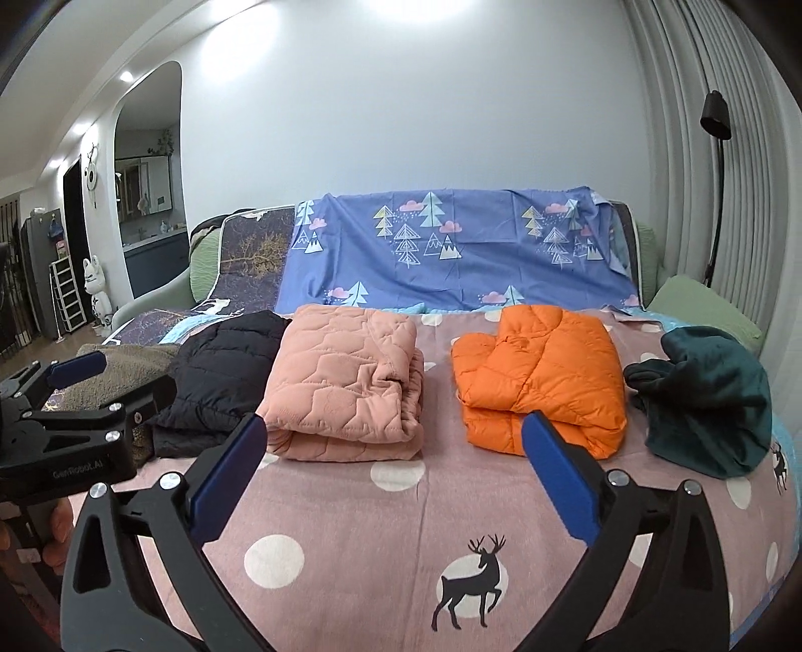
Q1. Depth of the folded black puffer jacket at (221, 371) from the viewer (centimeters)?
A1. 42.5cm.

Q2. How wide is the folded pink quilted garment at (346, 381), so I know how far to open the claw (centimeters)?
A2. 22.3cm.

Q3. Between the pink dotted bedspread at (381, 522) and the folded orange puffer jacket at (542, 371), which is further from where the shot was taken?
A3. The folded orange puffer jacket.

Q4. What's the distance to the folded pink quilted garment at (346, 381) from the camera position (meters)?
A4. 0.384m.

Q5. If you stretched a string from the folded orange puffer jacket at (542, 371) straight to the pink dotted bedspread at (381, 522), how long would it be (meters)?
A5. 0.262m.

